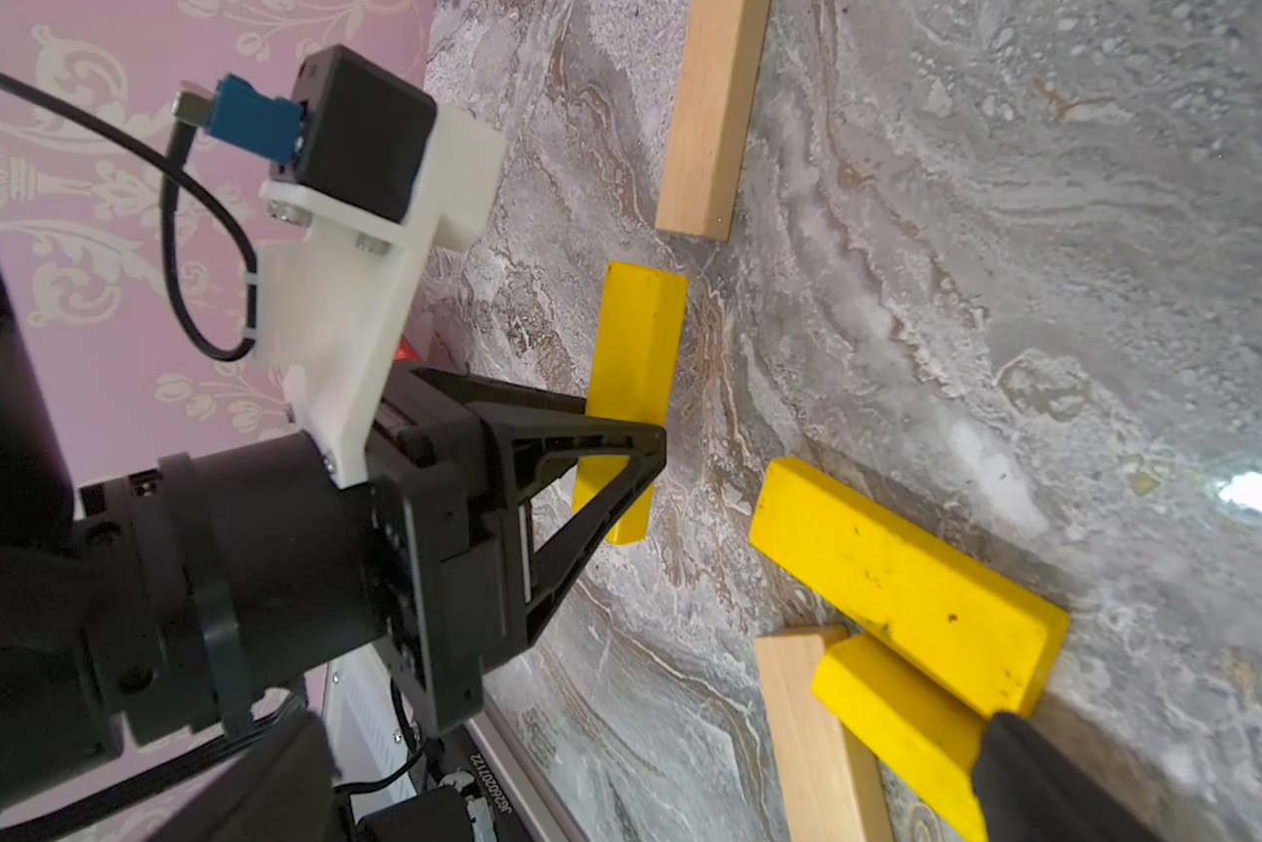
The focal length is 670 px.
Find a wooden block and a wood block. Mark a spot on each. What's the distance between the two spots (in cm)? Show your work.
Wooden block: at (726, 28), depth ~ 24.3 cm
Wood block: at (904, 716), depth ~ 17.1 cm
Gap in the image plane ~ 20.3 cm
Depth gap = 24.3 - 17.1 = 7.2 cm
Distance = sqrt(gap in the image plane**2 + depth gap**2) = sqrt(20.3**2 + 7.2**2) = 21.5 cm
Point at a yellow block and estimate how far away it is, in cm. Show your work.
Location: (950, 613)
Opposite edges: (874, 634), (931, 535)
Span in the image = sqrt((931 - 874)**2 + (634 - 535)**2) = 114 px
Physical span ~ 3.1 cm
Distance = focal length * physical span / span in the image = 670 * 3.1 / 114 = 18.2 cm
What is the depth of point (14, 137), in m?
0.421
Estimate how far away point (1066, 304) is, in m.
0.170
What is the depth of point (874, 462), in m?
0.211
